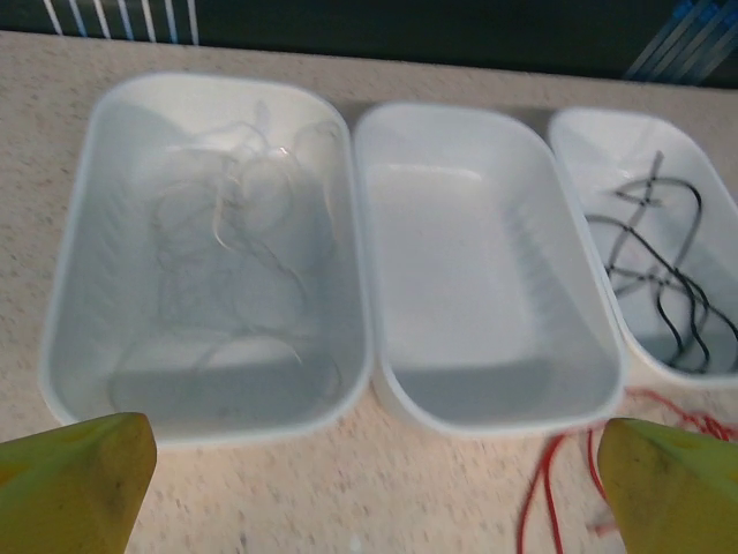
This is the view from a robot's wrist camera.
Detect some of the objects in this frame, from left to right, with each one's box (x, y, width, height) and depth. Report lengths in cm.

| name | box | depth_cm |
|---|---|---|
| white plastic tray | [40, 74, 332, 372] | 28.9 |
| white plastic tray | [354, 104, 270, 332] | 34.7 |
| red cord | [517, 389, 221, 165] | 34.9 |
| white plastic tray | [549, 108, 189, 280] | 43.2 |
| black cord | [587, 152, 151, 222] | 40.5 |

